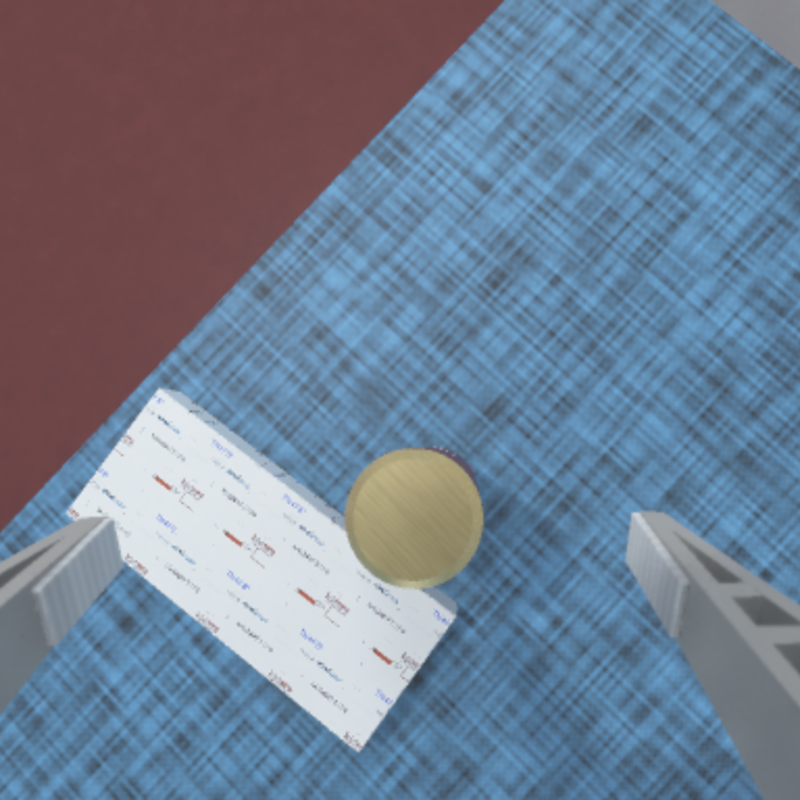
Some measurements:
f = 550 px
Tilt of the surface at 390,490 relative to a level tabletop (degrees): 0 degrees
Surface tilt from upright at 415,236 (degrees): 90 degrees
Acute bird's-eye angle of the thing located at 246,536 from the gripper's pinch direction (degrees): 36 degrees
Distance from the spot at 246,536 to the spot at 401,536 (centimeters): 15.0 cm
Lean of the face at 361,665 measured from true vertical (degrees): 90 degrees
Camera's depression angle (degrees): 81 degrees
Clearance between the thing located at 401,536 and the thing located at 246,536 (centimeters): 2.0 cm
